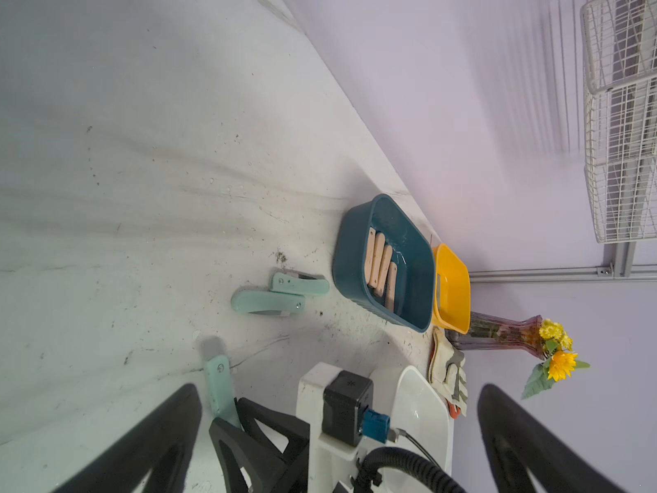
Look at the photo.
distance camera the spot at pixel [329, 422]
17.7 centimetres
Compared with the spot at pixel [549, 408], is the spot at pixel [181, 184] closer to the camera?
yes
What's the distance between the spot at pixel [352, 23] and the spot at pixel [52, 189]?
40.5 centimetres
